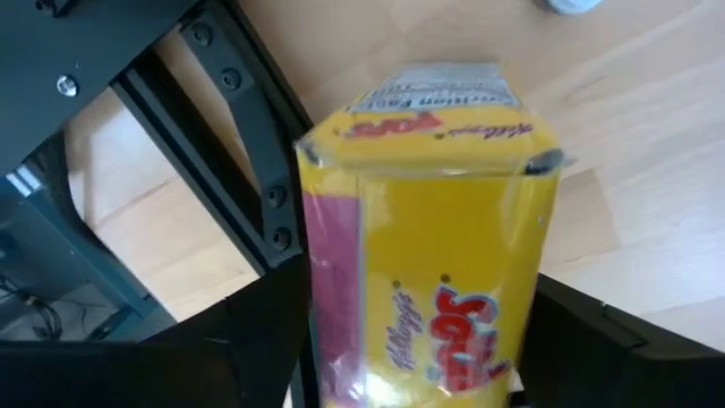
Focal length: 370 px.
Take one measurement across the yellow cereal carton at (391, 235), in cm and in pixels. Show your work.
Actual size: about 4.2 cm
Endpoints: (308, 235), (545, 235)
Size in pixels = 545 - 308 = 237 px
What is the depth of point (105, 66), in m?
0.169
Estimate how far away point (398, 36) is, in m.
0.158
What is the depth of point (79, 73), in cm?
17.4
